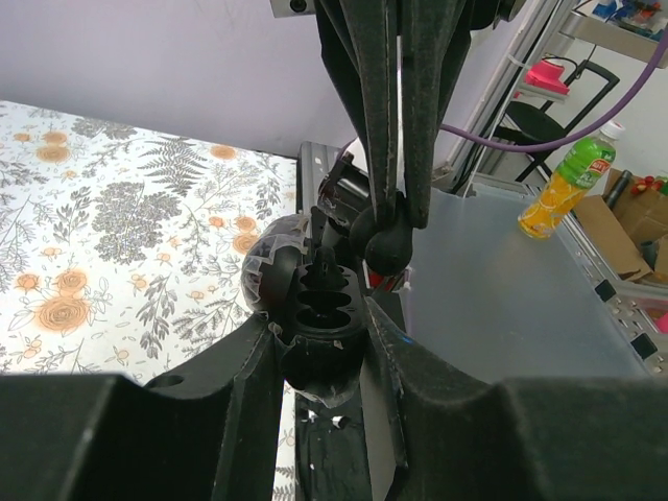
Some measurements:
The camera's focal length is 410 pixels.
Determine whether the surface at (156, 91) or the surface at (453, 201) is closer to the camera. Tell me briefly. -> The surface at (156, 91), by the look of it.
Camera-to-surface at (440, 228) range (cm)? Tell me briefly. -> About 69.4 cm from the camera.
Of the surface at (575, 67) and the surface at (346, 371), which has the smaller depth? Tell me briefly. -> Closer: the surface at (346, 371)
How far into the scene is the surface at (260, 227), counting from the camera (cm)? Answer in a sentence. -> The depth is 57.0 cm.
Work out how far the surface at (209, 123) is from the camera's viewpoint. In cm, please. Answer in a sentence. -> That's 70.8 cm.
